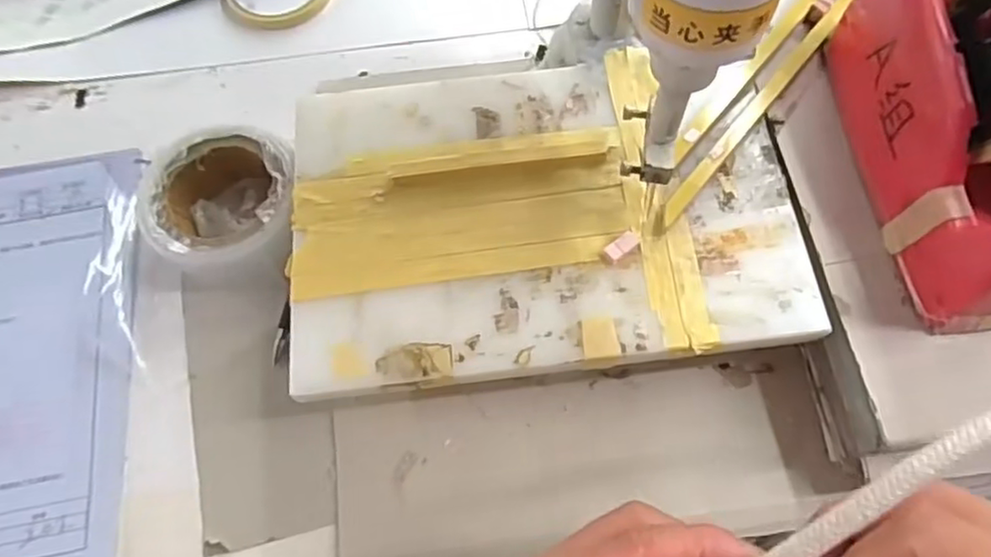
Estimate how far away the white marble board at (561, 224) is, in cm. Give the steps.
Opposite edges: (288, 275), (797, 217)
Physical size ≈ 30.6 cm
Size in the image = √((797 − 288)² + (275 − 217)²) = 512 px
Focal length ≈ 660 px
Distance from the camera = focal length × physical size ÷ size in the image = 660 × 30.6 ÷ 512 = 39.4 cm
